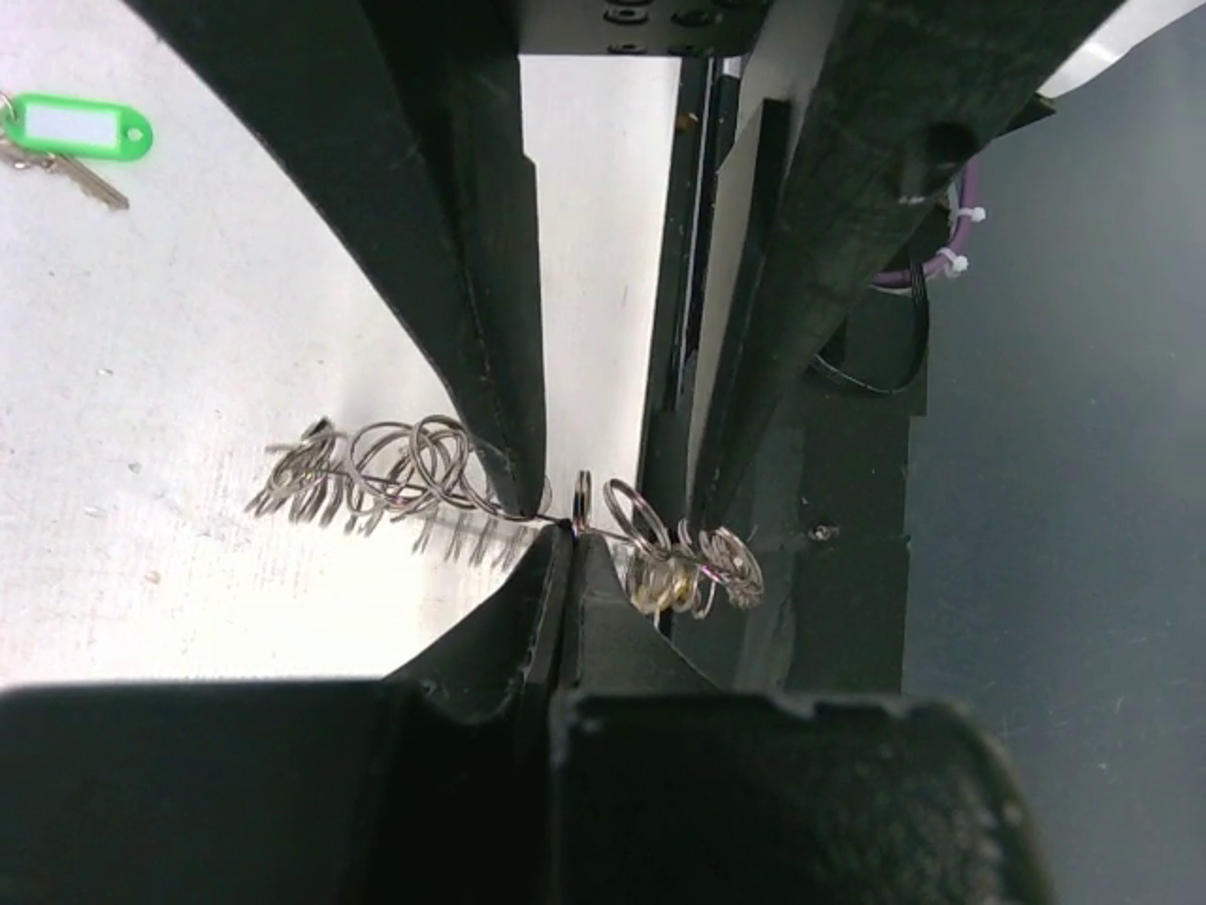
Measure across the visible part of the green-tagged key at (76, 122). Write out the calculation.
Actual size ≈ 2.2 cm
Edges: (72, 156), (79, 100)
Apparent size = √((79 - 72)² + (156 - 100)²) = 56 px
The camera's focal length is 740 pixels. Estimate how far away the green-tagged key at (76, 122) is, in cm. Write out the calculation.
Distance = focal length × actual size / apparent size = 740 × 2.2 / 56 = 29.1 cm
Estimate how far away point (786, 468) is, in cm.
37.2
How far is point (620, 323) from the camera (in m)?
0.35
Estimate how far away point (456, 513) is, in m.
0.32
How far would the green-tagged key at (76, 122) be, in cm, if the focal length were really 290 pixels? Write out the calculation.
Distance = focal length × actual size / apparent size = 290 × 2.2 / 56 = 11.4 cm
